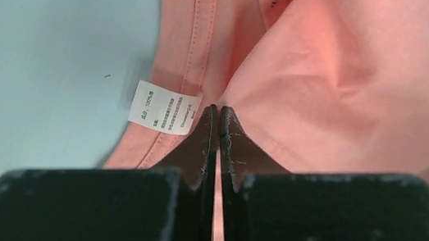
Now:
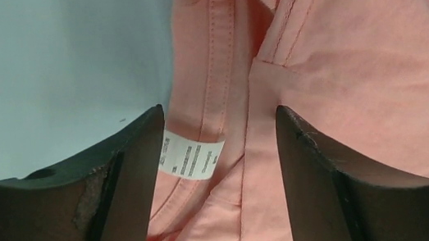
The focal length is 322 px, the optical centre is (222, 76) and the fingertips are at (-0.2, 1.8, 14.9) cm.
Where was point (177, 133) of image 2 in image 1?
[161, 85]
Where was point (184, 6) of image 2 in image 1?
out of view
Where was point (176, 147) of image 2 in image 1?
[159, 100]
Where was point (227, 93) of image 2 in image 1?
[208, 49]
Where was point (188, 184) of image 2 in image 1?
[166, 141]
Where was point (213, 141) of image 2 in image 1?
[193, 94]
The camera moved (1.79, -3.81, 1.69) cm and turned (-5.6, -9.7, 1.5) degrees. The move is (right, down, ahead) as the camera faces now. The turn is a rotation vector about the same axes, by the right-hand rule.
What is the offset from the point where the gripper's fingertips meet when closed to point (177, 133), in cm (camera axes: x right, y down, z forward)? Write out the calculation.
Match in image 1: (161, 85)
Lens distortion: small
Corrected for the turn = (161, 85) rotated by (5.6, 9.7, -1.5) degrees = (216, 54)
Parallax in y = 54 − 133 = -79 px
Pixels from centre = 54 − 76 = -22 px
Depth = (focal length × move down − pixels from centre × move ahead) / parallax = (322 × (-3.81) − (-22) × 1.69) / (-79) = (-1226.82 − (-37.18)) / (-79) = -1189.64 / (-79) = 15.1 cm
Right of the camera = (x − centre x) × depth / focal length = (177 − 222) × 15.1 / 322 = -2.1 cm
Down from the camera = (y − centre y) × depth / focal length = (133 − 76) × 15.1 / 322 = 2.7 cm
Offset = (right, down, depth) − fingertips = (-2.1, 2.7, 15.1) − (-0.2, 1.8, 14.9) = (-1.9, 0.9, 0.2) cm
Between the fingers? yes
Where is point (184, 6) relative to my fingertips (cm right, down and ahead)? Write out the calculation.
Match in image 1: out of view, so can't triangulate
Depth ≈ 13.3 cm
Right of the camera = (x − centre x) × depth / focal length = (184 − 222) × 13.3 / 322 = -1.6 cm
Down from the camera = (y − centre y) × depth / focal length = (6 − 76) × 13.3 / 322 = -2.9 cm
Offset = (right, down, depth) − fingertips = (-1.6, -2.9, 13.3) − (-0.2, 1.8, 14.9) = (-1.4, -4.7, -1.6) cm
Between the fingers? no
